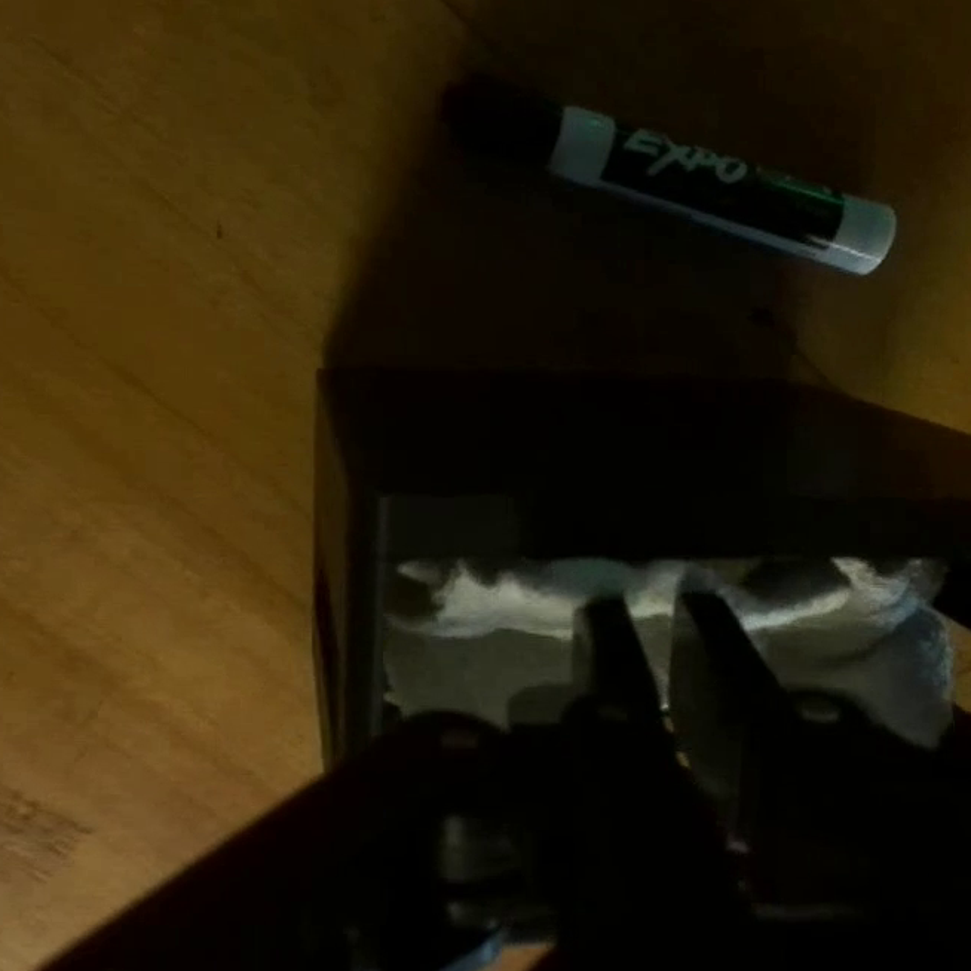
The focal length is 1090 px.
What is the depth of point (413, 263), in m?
0.282
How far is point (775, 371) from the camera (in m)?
0.306
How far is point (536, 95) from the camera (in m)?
0.267
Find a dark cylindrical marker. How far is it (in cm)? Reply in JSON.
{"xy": [820, 224], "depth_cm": 27.9}
